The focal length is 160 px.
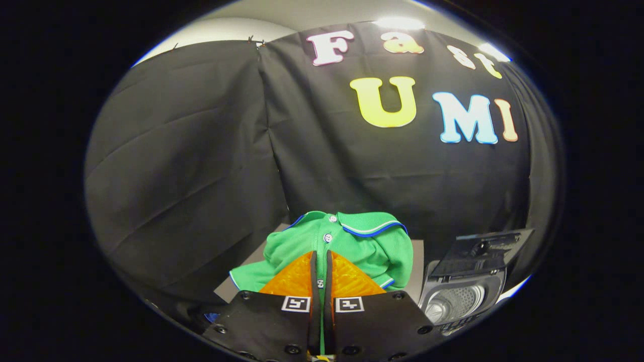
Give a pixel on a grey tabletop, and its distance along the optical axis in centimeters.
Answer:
(416, 269), 26.5 centimeters

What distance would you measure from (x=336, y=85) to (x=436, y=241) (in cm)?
121.9

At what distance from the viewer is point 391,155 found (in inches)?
30.68

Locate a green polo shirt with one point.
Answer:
(370, 244)

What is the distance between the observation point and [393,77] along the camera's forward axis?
0.60 meters

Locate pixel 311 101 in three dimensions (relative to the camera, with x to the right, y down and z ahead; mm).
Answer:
(-78, -507, 727)

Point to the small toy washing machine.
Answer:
(468,296)

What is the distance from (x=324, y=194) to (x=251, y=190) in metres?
0.41

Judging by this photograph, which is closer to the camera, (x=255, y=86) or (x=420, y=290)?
(x=420, y=290)

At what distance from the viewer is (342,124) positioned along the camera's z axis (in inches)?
30.20

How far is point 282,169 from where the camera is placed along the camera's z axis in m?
0.87

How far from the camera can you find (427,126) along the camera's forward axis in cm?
66.5

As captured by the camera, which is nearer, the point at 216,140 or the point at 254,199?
the point at 216,140

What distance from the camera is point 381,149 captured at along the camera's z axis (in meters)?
0.78

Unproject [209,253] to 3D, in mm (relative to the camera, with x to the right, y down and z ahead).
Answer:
(-530, 339, 545)

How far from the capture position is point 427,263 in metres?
0.96

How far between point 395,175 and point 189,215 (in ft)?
3.25

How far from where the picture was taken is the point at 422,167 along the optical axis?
748mm

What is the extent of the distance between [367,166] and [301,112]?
47.3cm

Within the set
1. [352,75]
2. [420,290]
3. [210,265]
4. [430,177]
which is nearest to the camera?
[420,290]
